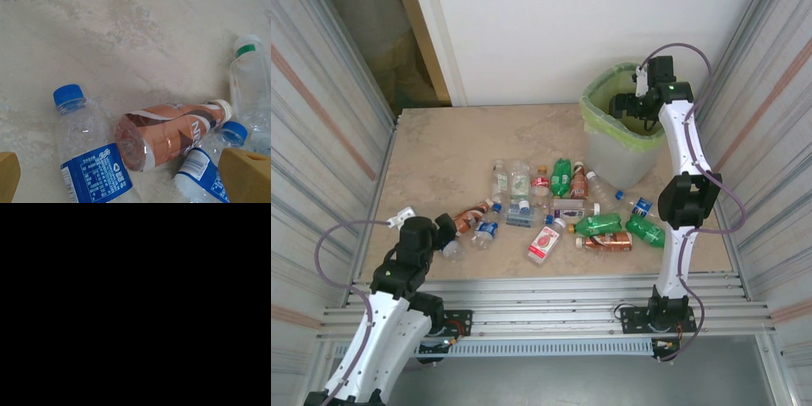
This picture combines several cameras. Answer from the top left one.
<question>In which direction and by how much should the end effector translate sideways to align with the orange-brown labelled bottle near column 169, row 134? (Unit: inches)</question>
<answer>Just about 1.9 in right.</answer>
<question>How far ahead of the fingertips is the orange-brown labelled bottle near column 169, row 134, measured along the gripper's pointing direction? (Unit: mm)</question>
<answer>Still 81 mm.</answer>
